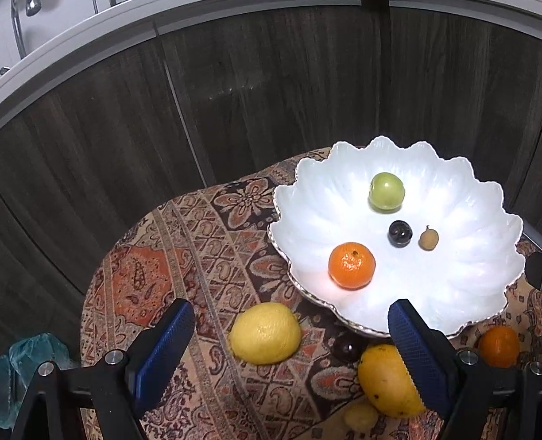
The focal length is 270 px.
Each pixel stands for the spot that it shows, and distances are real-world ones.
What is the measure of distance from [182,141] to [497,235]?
50.4 centimetres

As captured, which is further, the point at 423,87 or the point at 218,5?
the point at 423,87

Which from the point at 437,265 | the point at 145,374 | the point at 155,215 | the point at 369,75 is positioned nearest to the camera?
the point at 145,374

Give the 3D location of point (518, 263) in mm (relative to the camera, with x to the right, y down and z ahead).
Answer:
(237, 40, 178)

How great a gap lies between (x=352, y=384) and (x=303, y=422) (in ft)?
0.18

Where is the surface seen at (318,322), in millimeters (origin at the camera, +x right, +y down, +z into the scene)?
(46, 102, 254)

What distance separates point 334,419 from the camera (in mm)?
180

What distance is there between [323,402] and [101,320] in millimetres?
281

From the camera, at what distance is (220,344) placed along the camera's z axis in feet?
0.83

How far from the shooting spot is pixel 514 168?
0.32 meters

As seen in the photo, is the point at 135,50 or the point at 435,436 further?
the point at 135,50

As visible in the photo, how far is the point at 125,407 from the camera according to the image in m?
0.05

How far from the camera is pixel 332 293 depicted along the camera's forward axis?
0.838 feet

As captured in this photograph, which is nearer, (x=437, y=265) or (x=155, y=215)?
(x=437, y=265)

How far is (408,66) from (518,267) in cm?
45.5

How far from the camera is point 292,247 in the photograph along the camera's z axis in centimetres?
27.3

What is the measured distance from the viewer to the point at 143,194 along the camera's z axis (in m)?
0.48

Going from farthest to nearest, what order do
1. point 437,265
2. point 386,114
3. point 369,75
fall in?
point 386,114, point 369,75, point 437,265

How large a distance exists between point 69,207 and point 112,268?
7.62 inches

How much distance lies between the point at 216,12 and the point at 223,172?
0.31 m

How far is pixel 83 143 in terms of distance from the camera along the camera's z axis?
373mm

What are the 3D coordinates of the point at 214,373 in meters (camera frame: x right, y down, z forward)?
(-0.057, 0.147, 0.229)

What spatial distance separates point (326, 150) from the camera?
18.95 inches
